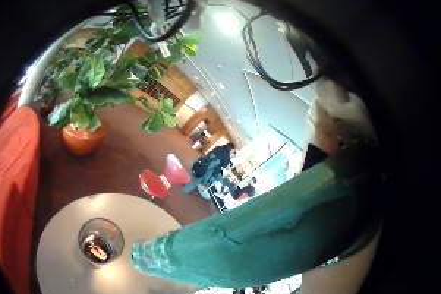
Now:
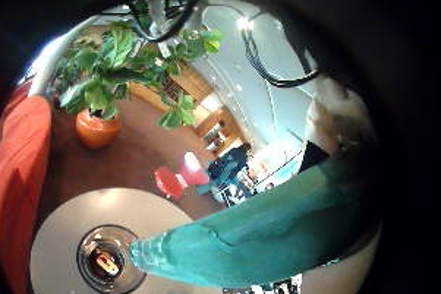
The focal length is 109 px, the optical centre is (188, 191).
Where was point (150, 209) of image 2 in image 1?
[132, 210]
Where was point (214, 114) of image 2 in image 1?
[199, 113]
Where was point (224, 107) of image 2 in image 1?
[209, 105]
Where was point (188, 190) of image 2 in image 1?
[172, 190]
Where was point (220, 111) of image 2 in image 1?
[205, 110]
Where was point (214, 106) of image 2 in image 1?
[198, 104]
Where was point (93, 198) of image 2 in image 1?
[83, 205]
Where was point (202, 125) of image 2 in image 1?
[188, 123]
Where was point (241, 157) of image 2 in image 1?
[223, 155]
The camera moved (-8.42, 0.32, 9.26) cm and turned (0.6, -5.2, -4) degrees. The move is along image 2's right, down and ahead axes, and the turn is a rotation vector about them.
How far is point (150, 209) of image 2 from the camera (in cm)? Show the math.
Match in image 1: (132, 210)
Lens distortion: small
With the camera's turn undone = (132, 210) rotated by (-0.6, 5.2, 4) degrees = (143, 207)
Shift in x = 143 − 150 = -7 px, too small to triangulate
Depth ≈ 52.6 cm
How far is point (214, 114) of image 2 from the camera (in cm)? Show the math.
Match in image 1: (199, 113)
Lens distortion: too large to triangulate
Depth ≈ 534.5 cm
